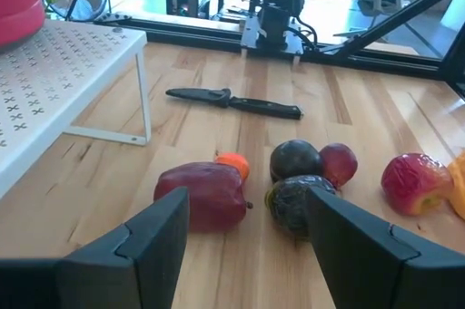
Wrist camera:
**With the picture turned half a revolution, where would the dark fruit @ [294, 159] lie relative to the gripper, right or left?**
left

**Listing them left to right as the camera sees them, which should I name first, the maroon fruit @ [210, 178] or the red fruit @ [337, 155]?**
the maroon fruit

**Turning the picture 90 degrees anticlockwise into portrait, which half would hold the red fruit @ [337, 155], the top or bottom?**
top

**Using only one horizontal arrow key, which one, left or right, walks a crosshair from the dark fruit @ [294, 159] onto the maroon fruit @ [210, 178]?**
left

